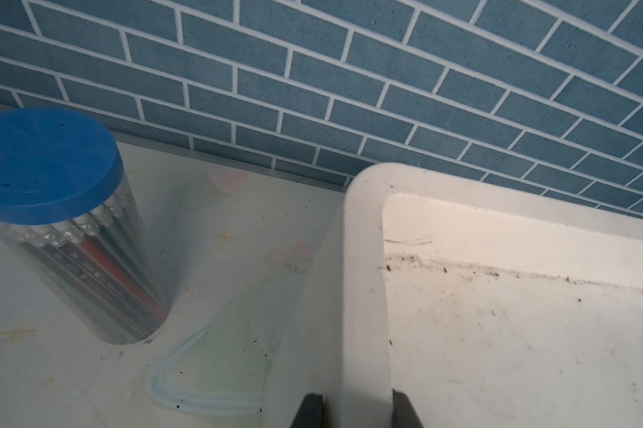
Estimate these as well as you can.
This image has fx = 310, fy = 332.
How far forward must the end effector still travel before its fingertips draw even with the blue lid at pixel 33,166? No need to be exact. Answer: Approximately 9 centimeters
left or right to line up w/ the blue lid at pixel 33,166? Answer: Left
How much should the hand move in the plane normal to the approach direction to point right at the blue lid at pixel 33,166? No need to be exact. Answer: 16 centimeters to the left; 4 centimeters up
